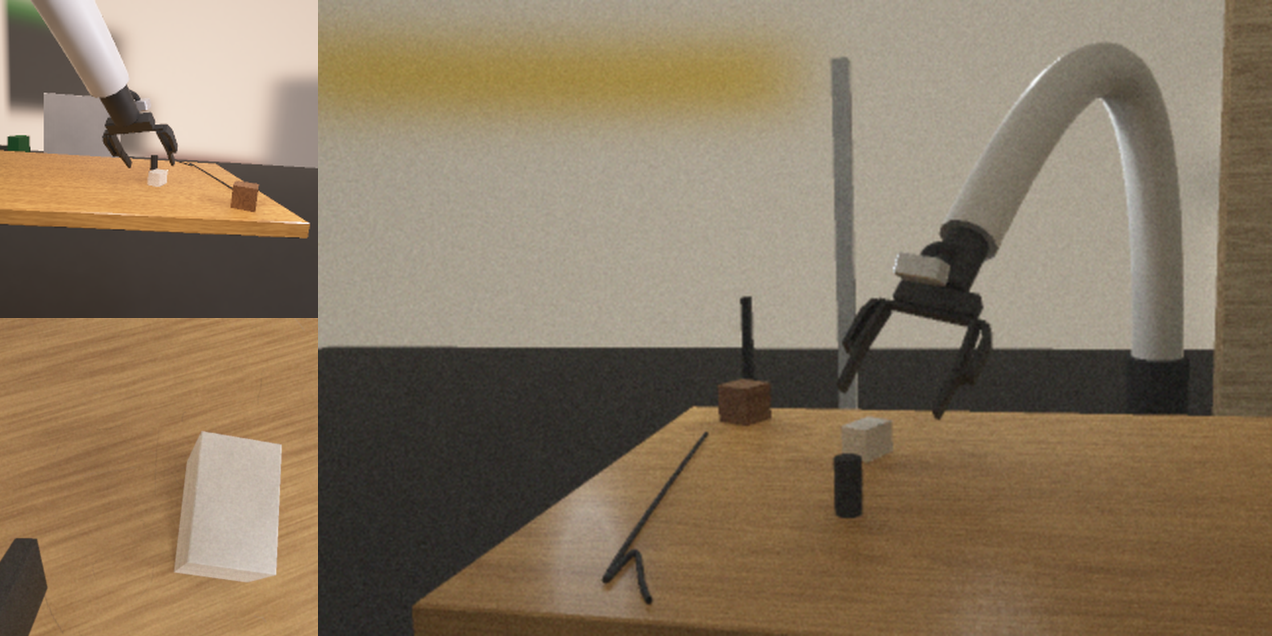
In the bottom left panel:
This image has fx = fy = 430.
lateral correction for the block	Right 0.6 cm
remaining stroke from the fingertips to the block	3.0 cm
